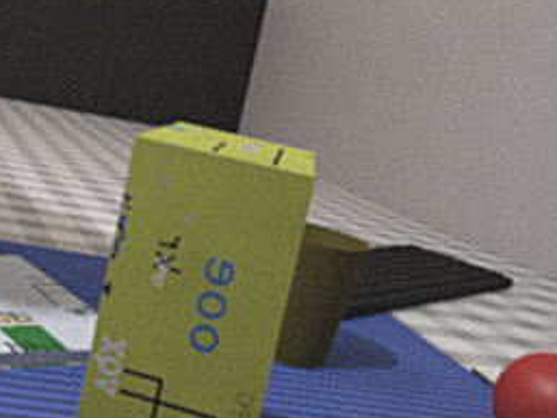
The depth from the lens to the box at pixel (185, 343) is 0.308 m.
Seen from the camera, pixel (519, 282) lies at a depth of 1.121 m.
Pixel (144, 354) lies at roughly 0.309 m from the camera.
